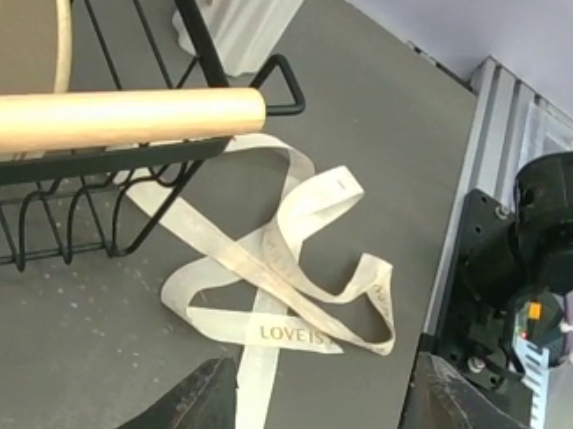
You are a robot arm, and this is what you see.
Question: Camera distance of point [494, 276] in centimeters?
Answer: 54.6 cm

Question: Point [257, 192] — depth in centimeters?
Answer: 52.7 cm

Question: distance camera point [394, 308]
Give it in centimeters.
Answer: 53.4 cm

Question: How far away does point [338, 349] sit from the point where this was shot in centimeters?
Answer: 48.6 cm

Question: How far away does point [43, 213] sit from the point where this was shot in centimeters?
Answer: 43.3 cm

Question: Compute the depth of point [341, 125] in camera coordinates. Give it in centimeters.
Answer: 61.2 cm

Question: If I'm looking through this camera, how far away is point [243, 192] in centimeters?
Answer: 52.0 cm

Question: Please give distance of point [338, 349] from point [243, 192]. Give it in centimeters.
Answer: 13.6 cm

